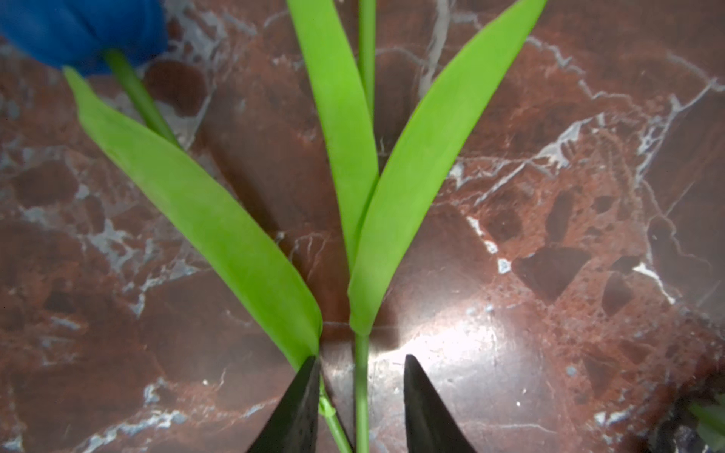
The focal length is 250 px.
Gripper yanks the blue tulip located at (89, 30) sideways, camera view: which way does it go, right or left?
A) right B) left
A
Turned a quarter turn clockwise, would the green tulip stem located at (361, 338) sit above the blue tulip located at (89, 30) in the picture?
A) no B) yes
A
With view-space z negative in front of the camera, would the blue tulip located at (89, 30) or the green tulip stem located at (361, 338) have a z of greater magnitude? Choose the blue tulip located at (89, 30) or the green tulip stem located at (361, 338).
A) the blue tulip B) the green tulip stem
B
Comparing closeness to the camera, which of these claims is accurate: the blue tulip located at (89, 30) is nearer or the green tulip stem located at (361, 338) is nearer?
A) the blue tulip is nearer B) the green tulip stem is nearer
A
